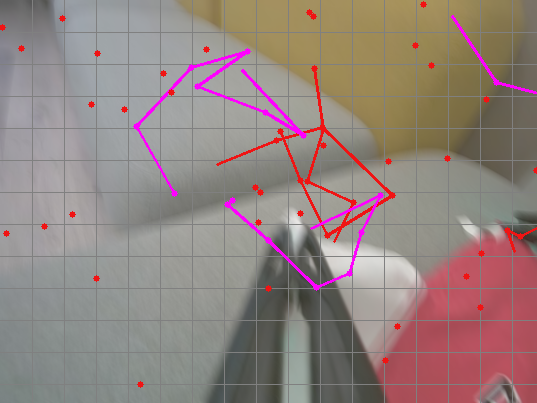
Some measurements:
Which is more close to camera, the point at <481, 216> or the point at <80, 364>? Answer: The point at <80, 364>
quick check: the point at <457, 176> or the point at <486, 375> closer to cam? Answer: The point at <486, 375>
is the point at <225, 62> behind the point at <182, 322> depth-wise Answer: Yes
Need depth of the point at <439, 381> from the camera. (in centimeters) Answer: 17.7 cm
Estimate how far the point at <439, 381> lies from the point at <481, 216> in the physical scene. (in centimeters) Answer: 28.8 cm
